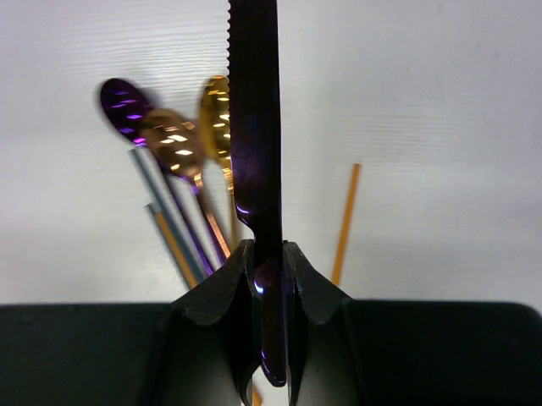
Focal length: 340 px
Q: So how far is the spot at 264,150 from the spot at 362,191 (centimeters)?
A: 13.9 cm or so.
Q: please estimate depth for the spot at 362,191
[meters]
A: 0.244 m.
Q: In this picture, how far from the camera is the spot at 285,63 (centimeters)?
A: Depth: 23.7 cm.
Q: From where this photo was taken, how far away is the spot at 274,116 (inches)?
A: About 4.7 in from the camera.
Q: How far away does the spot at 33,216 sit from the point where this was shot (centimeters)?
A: About 29.3 cm.
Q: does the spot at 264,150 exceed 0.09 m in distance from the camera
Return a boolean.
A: True
